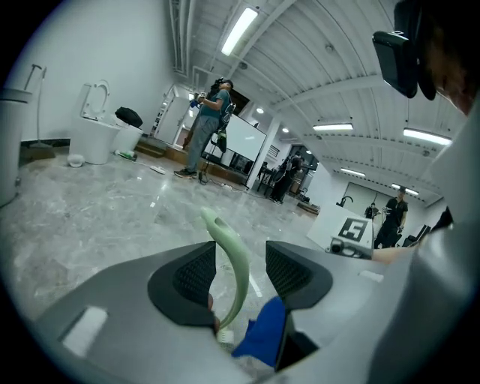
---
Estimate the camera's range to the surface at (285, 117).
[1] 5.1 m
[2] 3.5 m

2

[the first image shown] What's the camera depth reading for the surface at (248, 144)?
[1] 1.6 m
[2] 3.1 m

2

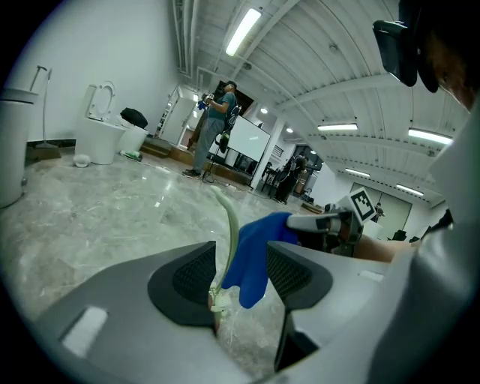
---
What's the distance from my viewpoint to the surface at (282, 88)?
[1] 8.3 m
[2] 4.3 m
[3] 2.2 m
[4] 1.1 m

3

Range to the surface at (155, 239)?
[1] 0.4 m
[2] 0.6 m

1

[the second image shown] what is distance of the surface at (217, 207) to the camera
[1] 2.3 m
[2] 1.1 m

2

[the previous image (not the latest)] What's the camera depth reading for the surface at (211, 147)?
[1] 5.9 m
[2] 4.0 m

2

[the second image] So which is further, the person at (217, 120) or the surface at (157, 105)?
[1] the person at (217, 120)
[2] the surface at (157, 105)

2

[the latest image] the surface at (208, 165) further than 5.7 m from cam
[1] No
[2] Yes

1

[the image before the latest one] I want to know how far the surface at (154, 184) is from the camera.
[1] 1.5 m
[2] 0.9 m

2

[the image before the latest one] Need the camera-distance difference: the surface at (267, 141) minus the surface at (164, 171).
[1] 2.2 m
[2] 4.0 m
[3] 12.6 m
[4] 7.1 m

1

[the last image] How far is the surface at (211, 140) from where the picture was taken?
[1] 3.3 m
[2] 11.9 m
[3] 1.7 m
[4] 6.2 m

3

